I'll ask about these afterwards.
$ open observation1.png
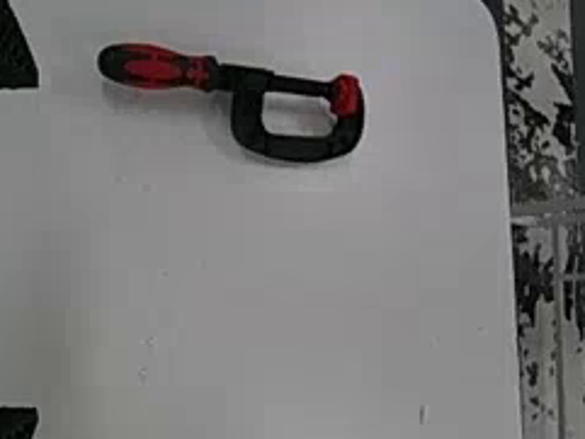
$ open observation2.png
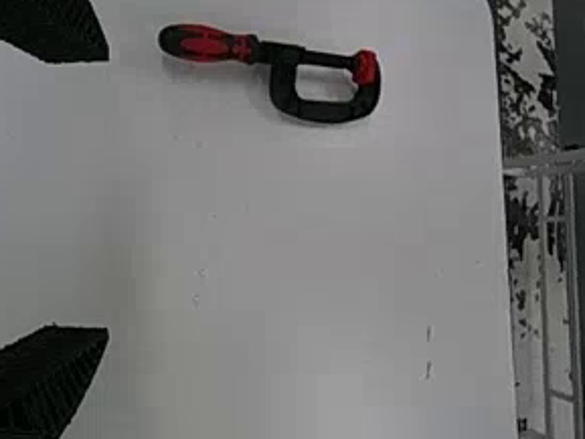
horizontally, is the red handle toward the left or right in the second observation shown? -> left
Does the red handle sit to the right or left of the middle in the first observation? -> left
